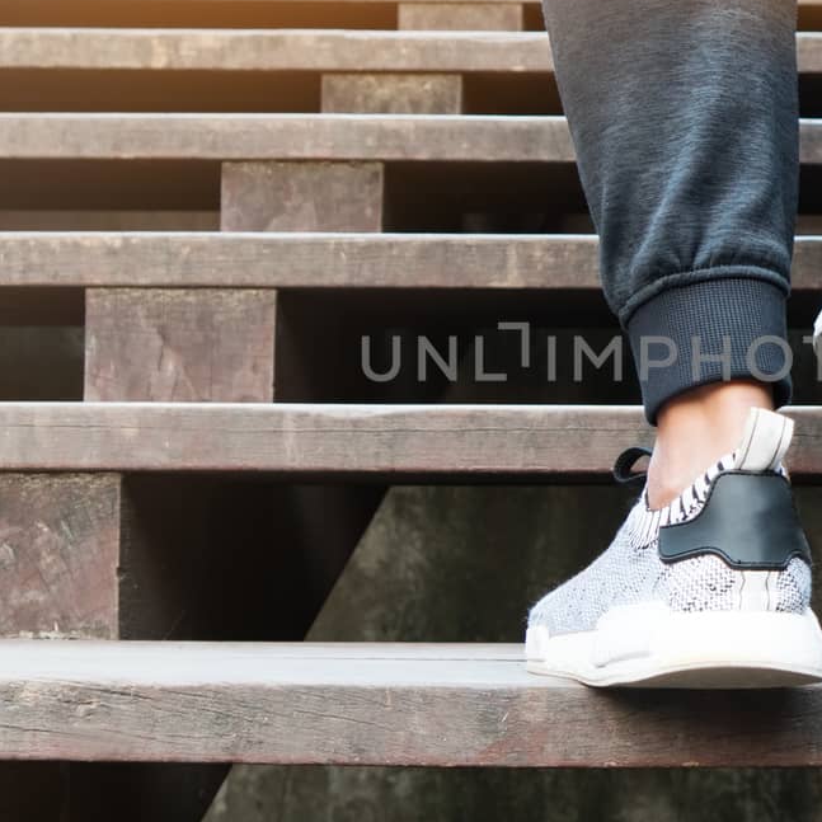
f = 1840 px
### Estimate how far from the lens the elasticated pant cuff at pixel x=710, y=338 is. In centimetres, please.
92.4 cm

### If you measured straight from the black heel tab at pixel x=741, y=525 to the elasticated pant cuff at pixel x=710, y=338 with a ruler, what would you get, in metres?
0.095 m

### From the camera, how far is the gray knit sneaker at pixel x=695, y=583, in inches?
35.9 in

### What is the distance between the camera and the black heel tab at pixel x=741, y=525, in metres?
0.924 m

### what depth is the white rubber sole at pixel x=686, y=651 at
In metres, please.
0.900 m

